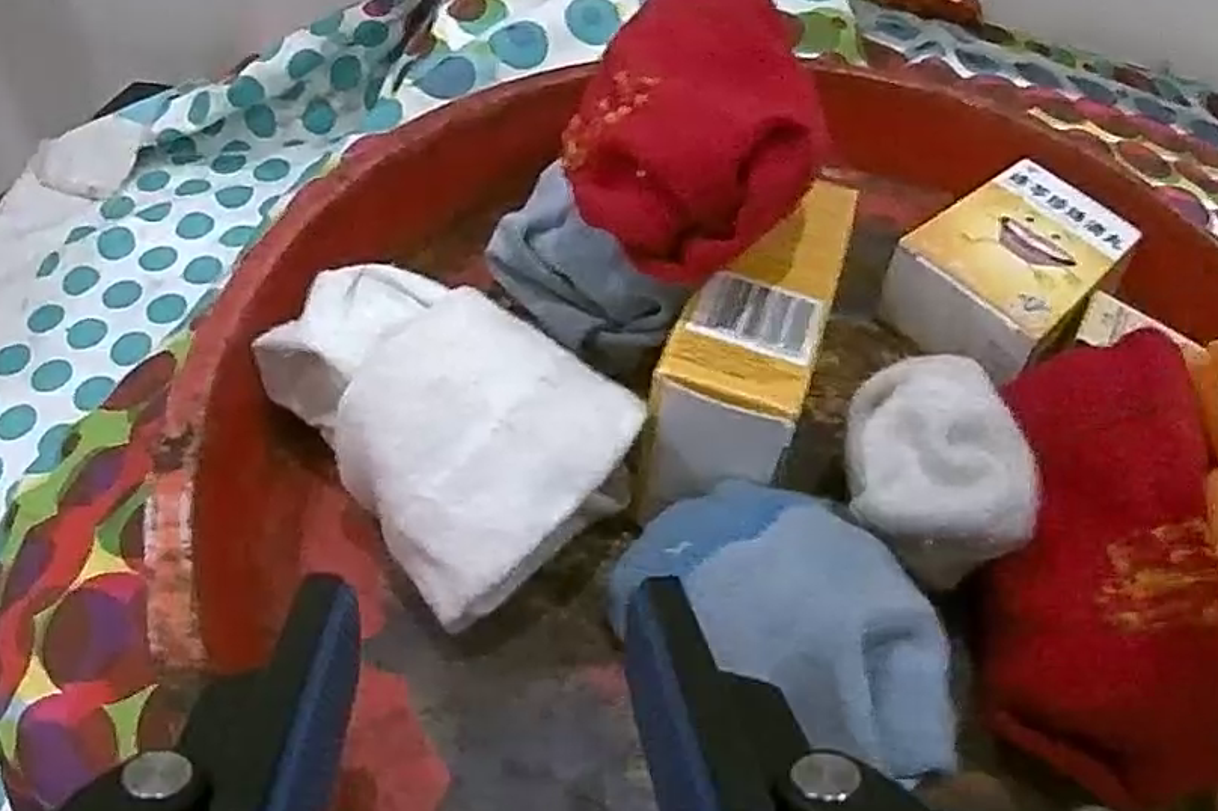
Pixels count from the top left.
1. Which direction, right or left, would a robot push the light blue sock located at (792,623) to get it to the white sock located at (468,442)?
left
2. From the camera's view, to reach the light blue sock located at (792,623), which way must the grey-blue sock located at (581,276) travel horizontally?
right
3. Which way along the image's horizontal axis does the red sock roll need to go to meet the white sock located at (468,442)? Reply with left or right.
left
